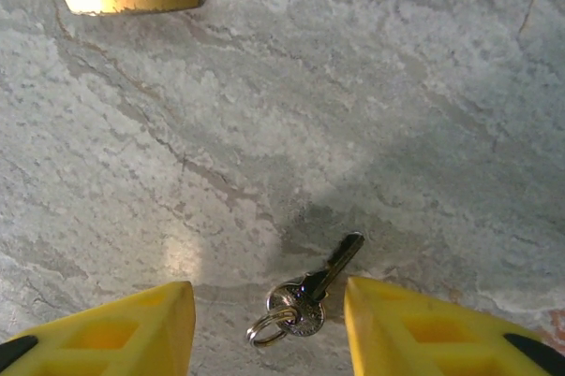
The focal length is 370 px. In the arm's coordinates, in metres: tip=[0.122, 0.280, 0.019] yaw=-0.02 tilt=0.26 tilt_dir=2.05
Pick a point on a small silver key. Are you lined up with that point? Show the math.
Small silver key: at (299, 296)
Where the gripper would land: (273, 285)
Error right in the picture ≈ 0.007 m
Error up in the picture ≈ -0.002 m
Picture right, in the arm's axes = (cos(yaw), sin(yaw)) = (cos(-0.02), sin(-0.02)) = (1.000, -0.020)
Picture up, in the arm's axes = (-sin(yaw), cos(yaw)) = (0.020, 1.000)
Move = error right × picture right + error up × picture up = 0.007 × (1.000, -0.020) + (-0.002) × (0.020, 1.000) = (0.007, -0.002) m
New position = tip + move = (0.122, 0.280) + (0.007, -0.002) = (0.129, 0.278) m
Distance to move = √(0.007² + (-0.002)²) = 0.007 m
Lined up (within 0.02 m)? 0.007 < 0.02, so yes
